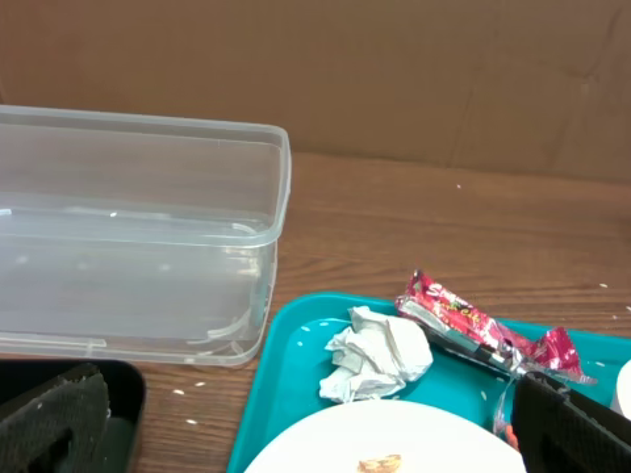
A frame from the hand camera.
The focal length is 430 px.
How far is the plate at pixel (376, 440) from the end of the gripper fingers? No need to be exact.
17 centimeters
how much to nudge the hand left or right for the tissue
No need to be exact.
4 centimeters to the right
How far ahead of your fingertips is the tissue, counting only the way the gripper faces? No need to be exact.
14 centimeters
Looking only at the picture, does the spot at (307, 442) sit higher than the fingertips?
no
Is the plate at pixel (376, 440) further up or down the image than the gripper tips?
down
